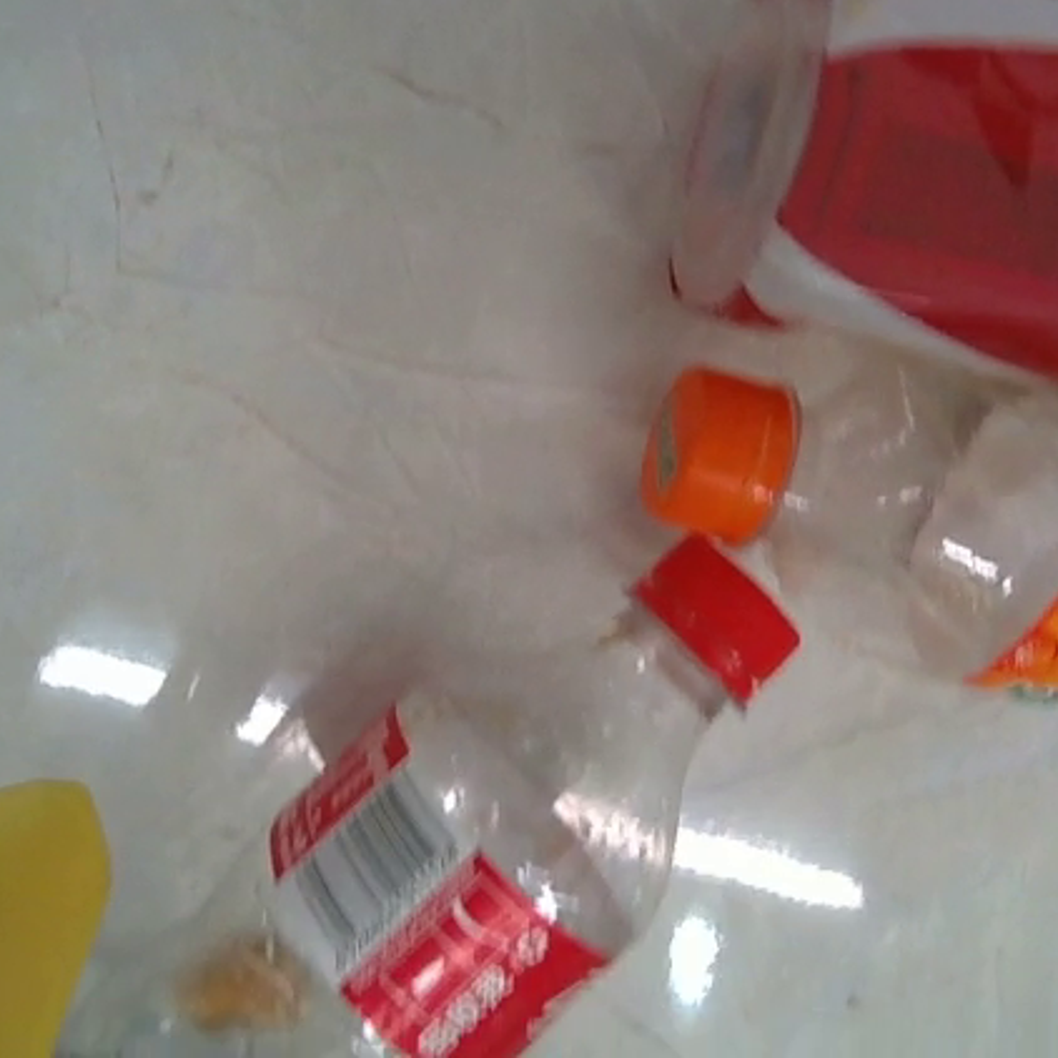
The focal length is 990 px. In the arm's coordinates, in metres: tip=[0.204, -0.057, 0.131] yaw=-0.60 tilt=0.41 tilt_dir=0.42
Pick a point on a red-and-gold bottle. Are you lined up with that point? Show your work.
Red-and-gold bottle: at (979, 181)
Spot straight below the gripper: (470, 571)
Error right in the image ~ 0.069 m
Error up in the image ~ 0.069 m
Image right, in the arm's axes = (cos(yaw), sin(yaw)) = (cos(-0.60), sin(-0.60)) = (0.825, -0.565)
Image up, in the arm's axes = (-sin(yaw), cos(yaw)) = (0.565, 0.825)
Move = error right * image right + error up * image up = 0.069 * (0.825, -0.565) + 0.069 * (0.565, 0.825) = (0.096, 0.018) m
Target = tip + move = (0.204, -0.057) + (0.096, 0.018) = (0.300, -0.039) m
Length of the move = sqrt(0.096**2 + 0.018**2) = 0.098 m
Lined up (within 0.02 m)? 0.098 >= 0.02, so no
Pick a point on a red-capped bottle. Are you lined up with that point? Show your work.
Red-capped bottle: at (477, 858)
Spot straight below the gripper: (470, 571)
Error right in the image ~ -0.006 m
Error up in the image ~ -0.034 m
Image right, in the arm's axes = (cos(yaw), sin(yaw)) = (cos(-0.60), sin(-0.60)) = (0.825, -0.565)
Image up, in the arm's axes = (-sin(yaw), cos(yaw)) = (0.565, 0.825)
Move = error right * image right + error up * image up = -0.006 * (0.825, -0.565) + (-0.034) * (0.565, 0.825) = (-0.024, -0.025) m
Target = tip + move = (0.204, -0.057) + (-0.024, -0.025) = (0.180, -0.082) m
Length of the move = sqrt((-0.024)**2 + (-0.025)**2) = 0.035 m
Lined up (within 0.02 m)? 0.035 >= 0.02, so no
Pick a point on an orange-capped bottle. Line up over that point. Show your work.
Orange-capped bottle: at (979, 532)
Spot straight below the gripper: (470, 571)
Error right in the image ~ 0.088 m
Error up in the image ~ 0.012 m
Image right, in the arm's axes = (cos(yaw), sin(yaw)) = (cos(-0.60), sin(-0.60)) = (0.825, -0.565)
Image up, in the arm's axes = (-sin(yaw), cos(yaw)) = (0.565, 0.825)
Move = error right * image right + error up * image up = 0.088 * (0.825, -0.565) + 0.012 * (0.565, 0.825) = (0.079, -0.040) m
Target = tip + move = (0.204, -0.057) + (0.079, -0.040) = (0.283, -0.097) m
Length of the move = sqrt(0.079**2 + (-0.040)**2) = 0.089 m
Lined up already (within 0.02 m)? 0.089 >= 0.02, so no
